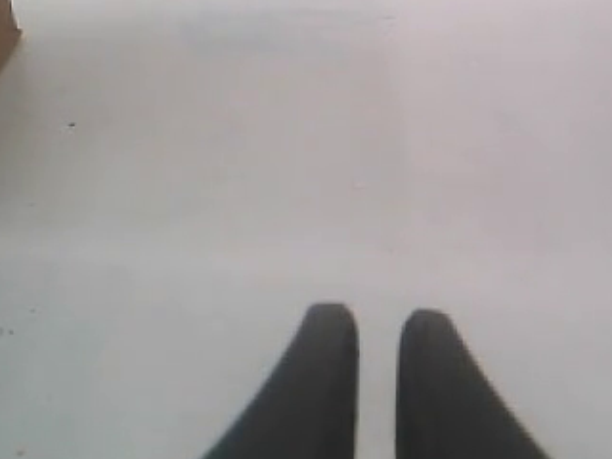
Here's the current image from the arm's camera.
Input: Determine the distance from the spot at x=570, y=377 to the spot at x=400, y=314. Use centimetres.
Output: 6.1 cm
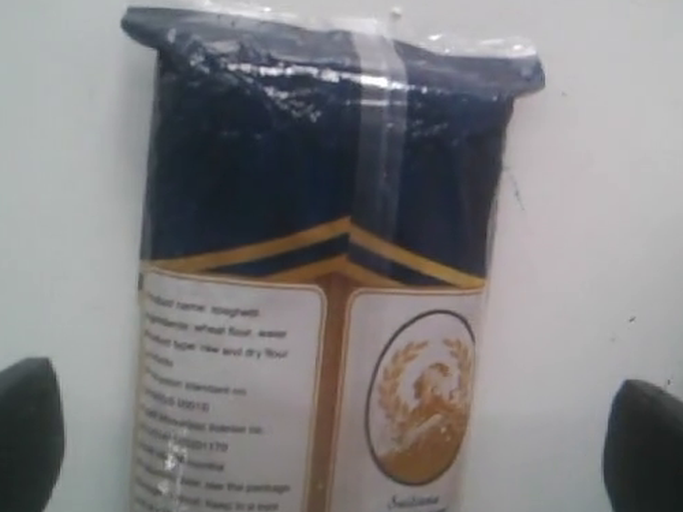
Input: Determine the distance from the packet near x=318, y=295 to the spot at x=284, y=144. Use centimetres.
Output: 3.3 cm
